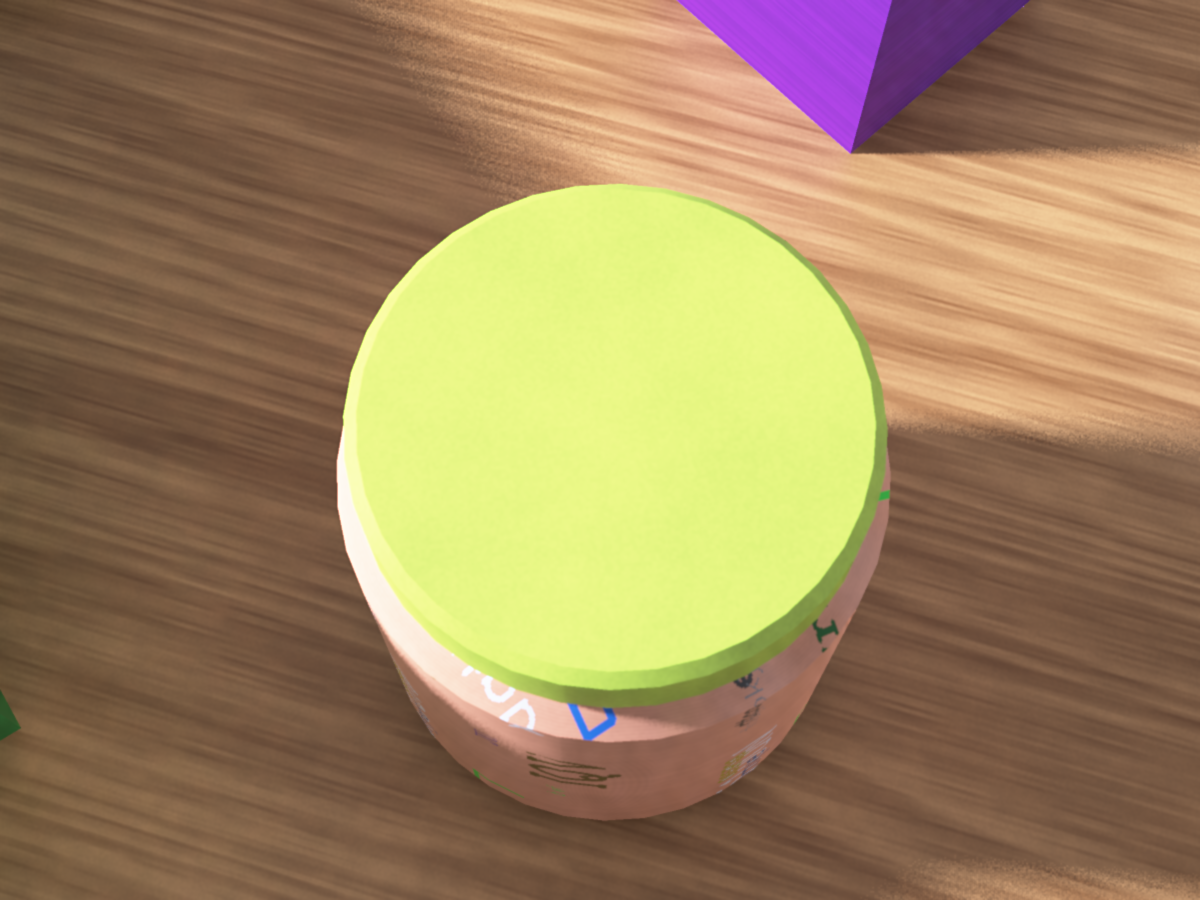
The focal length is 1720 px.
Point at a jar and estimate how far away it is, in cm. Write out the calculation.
Pixel: (613, 493)
Edges: (369, 604), (880, 382)
Apparent span = sqrt((880 - 369)**2 + (604 - 382)**2) = 557 px
Actual span ~ 8.1 cm
Distance from the camera = focal length * actual span / apparent span = 1720 * 8.1 / 557 = 25.0 cm
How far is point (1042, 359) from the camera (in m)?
0.35
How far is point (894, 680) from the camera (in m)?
0.33
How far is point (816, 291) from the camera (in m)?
0.25
